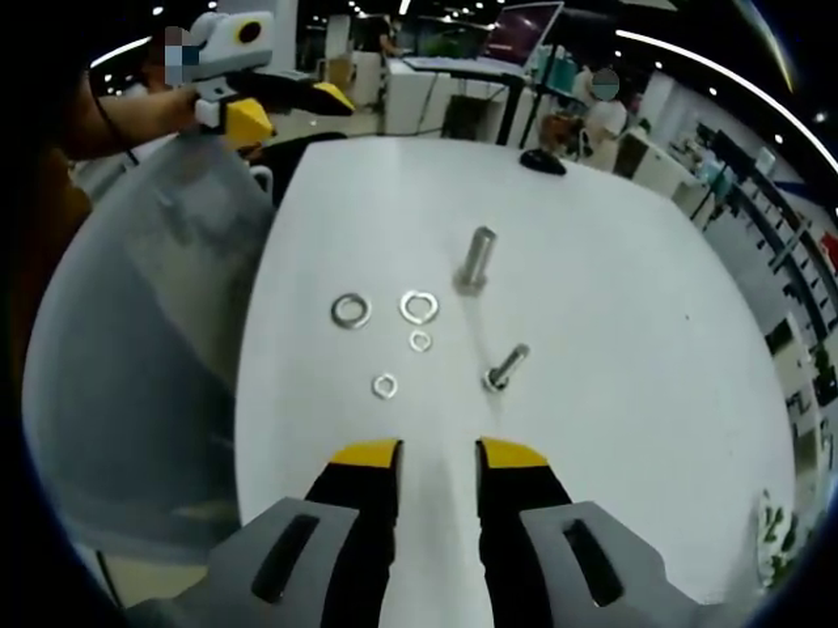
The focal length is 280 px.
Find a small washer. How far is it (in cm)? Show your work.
Pixel: (411, 295)
Opposite edges: (400, 308), (437, 308)
Apparent span = 437 − 400 = 37 px
True span ≈ 3.4 cm
Depth = focal length × true span / apparent span = 280 × 3.4 / 37 = 25.7 cm
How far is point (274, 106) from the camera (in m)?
0.171
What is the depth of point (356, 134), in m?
2.201
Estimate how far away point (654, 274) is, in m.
0.346
